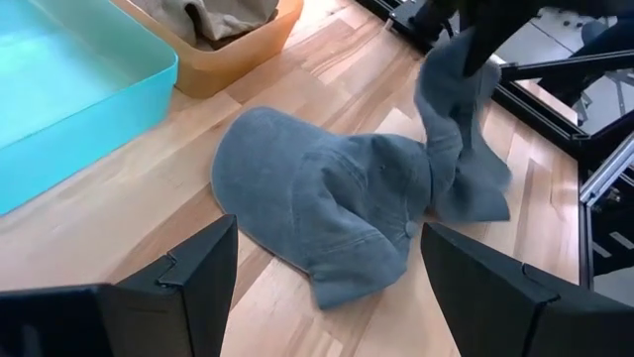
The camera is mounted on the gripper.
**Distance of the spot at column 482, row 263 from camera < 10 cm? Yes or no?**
yes

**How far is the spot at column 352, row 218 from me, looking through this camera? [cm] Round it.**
About 27 cm from the camera.

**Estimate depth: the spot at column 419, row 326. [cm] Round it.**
Close to 29 cm.

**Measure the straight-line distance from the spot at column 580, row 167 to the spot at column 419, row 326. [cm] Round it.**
About 49 cm apart.

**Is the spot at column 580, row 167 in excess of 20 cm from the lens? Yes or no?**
yes

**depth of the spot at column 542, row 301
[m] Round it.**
Somewhere near 0.06 m.

